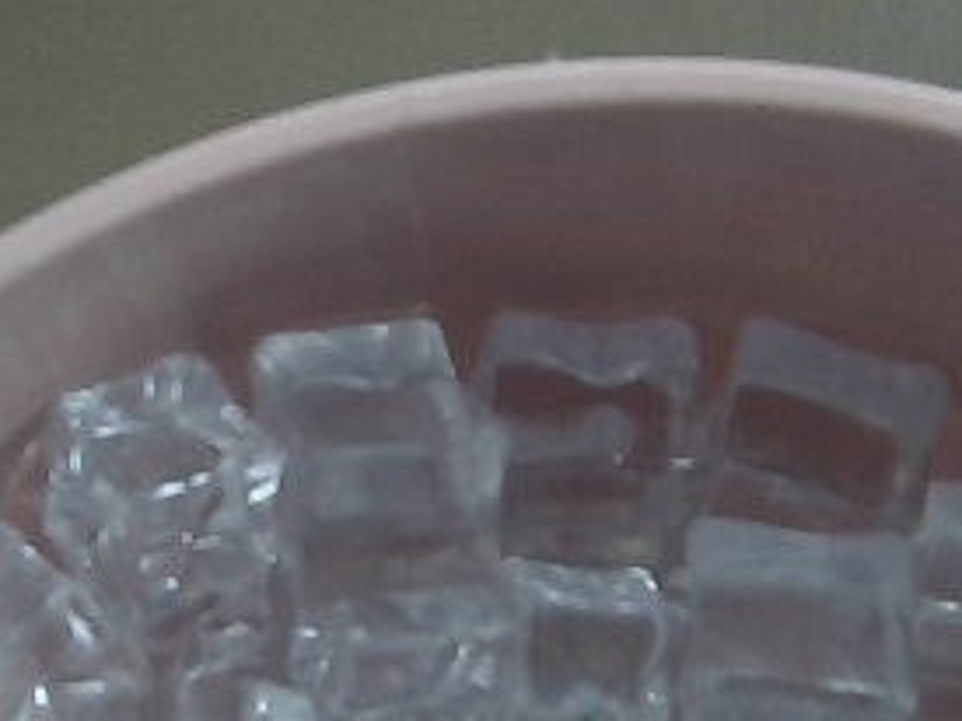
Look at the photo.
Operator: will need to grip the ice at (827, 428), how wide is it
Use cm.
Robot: 2.3
